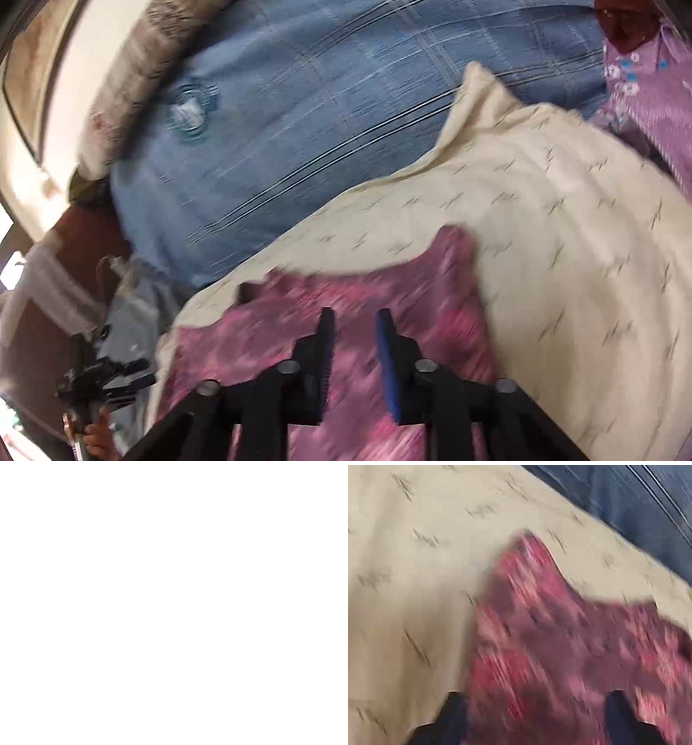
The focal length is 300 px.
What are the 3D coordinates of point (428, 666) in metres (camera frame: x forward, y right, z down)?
(0.165, -0.053, 0.034)

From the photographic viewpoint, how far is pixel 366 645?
14.7cm

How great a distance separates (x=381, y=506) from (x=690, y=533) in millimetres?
418

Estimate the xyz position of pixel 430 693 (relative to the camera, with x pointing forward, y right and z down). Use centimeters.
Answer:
(15.9, -5.0, 4.9)

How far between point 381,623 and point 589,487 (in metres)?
0.311

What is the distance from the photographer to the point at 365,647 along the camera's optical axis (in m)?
0.147

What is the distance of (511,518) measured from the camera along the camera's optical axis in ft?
0.798

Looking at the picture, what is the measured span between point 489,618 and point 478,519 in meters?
0.082

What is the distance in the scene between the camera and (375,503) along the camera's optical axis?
0.585 ft

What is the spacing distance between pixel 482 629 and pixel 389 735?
0.273ft

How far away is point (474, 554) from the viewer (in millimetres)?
209

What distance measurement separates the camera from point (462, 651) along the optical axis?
0.589ft

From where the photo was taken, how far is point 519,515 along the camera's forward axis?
251mm

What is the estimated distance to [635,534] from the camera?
40.2 cm

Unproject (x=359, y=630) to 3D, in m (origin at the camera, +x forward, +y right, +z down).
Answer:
(0.147, -0.087, 0.013)

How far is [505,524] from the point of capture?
0.236 m
